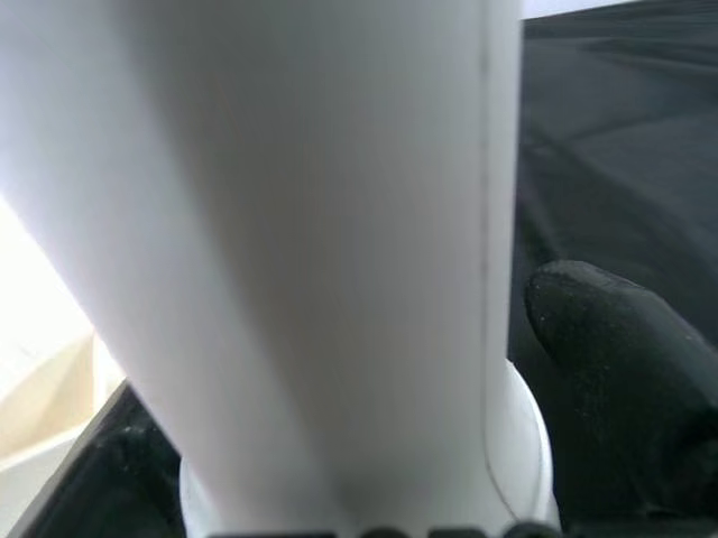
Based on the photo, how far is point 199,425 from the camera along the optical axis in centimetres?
6.3

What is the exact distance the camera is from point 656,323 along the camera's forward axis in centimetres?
6.7

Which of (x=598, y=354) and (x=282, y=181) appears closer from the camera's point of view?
(x=282, y=181)

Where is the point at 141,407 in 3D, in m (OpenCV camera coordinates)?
(-0.034, 0.022, 0.069)

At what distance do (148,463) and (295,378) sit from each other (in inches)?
1.20

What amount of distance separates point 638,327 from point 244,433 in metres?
0.061

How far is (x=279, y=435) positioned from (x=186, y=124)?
0.042 m

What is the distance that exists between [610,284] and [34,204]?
8.5 cm

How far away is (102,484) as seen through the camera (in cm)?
6.3

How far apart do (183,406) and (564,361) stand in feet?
0.210

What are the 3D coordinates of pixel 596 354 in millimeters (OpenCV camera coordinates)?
(39, 15, 74)

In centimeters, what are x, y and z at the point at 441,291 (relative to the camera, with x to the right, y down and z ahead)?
(1.1, 0.4, 6.0)

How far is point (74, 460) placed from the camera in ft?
0.209

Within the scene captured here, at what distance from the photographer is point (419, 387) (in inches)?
2.54

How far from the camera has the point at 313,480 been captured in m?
0.066

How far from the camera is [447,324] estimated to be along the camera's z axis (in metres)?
0.063

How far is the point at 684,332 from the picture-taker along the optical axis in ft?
0.214

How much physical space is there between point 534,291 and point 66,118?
8.4cm

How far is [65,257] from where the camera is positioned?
0.054 m

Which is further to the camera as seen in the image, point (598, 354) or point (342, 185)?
point (598, 354)
